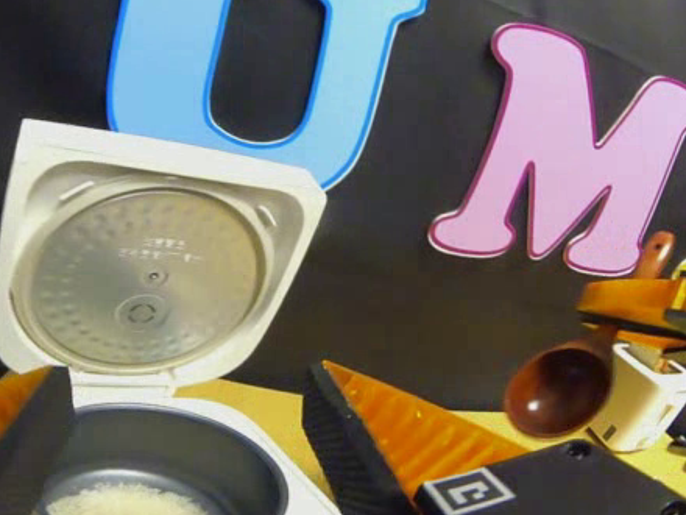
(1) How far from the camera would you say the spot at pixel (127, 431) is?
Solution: 407 millimetres.
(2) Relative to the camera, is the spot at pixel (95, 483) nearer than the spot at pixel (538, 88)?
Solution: Yep.
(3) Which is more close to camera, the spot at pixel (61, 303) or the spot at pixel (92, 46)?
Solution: The spot at pixel (61, 303).
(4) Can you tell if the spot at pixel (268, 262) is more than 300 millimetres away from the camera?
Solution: Yep.
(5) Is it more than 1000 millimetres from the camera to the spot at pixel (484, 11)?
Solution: Nope.
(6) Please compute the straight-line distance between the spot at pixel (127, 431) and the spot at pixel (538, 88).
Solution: 571 millimetres.
